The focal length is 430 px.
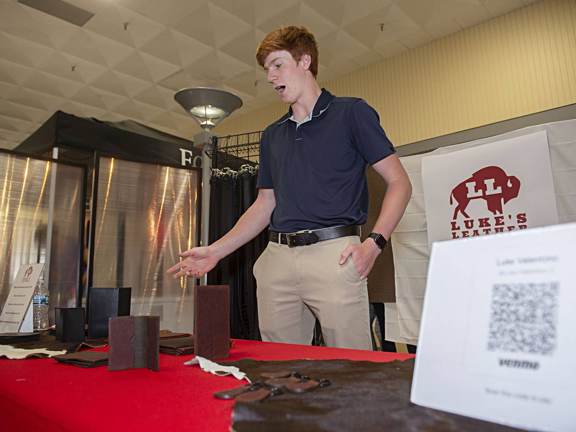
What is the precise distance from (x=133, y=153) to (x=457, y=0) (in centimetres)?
358

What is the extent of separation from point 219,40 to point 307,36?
3968mm

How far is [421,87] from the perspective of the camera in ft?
16.5

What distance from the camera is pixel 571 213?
2.36 m

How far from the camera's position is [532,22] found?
4.30m

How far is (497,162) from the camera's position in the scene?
2.61 m

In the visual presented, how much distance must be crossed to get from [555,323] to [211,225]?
2.95 m

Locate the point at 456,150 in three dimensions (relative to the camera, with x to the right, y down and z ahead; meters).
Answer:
(1.12, -0.43, 2.85)

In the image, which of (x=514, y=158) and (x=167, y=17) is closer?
(x=514, y=158)

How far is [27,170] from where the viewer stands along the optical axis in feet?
9.99

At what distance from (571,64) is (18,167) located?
4.77 meters

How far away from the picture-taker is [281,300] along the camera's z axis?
1335mm

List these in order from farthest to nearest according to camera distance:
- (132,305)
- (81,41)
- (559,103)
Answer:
(81,41) → (559,103) → (132,305)

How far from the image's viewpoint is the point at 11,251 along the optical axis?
9.70 feet

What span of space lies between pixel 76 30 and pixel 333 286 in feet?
16.2

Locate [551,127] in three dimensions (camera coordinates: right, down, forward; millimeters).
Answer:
(1522, -510, 2461)

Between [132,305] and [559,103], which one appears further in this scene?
[559,103]

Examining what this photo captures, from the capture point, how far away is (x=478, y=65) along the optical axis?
4638 mm

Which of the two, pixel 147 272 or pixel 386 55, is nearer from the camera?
pixel 147 272

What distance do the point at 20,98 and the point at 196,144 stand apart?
4.57 m

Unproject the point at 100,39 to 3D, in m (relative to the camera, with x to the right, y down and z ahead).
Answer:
(-2.17, -2.04, 5.02)

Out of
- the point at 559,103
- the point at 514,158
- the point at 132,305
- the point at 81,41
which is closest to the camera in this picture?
the point at 514,158

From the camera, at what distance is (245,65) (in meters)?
5.53
